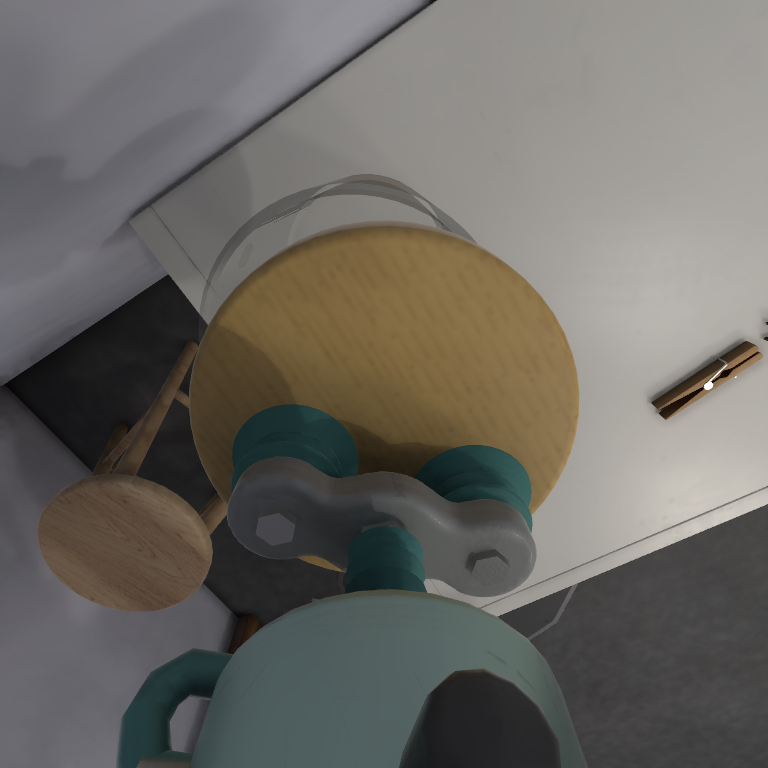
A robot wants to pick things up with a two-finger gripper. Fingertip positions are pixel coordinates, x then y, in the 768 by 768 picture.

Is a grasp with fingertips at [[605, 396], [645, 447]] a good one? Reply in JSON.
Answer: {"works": false, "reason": "misses"}

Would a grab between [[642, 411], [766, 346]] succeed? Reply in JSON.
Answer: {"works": true}

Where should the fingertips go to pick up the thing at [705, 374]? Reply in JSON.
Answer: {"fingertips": [[691, 361], [713, 396]]}

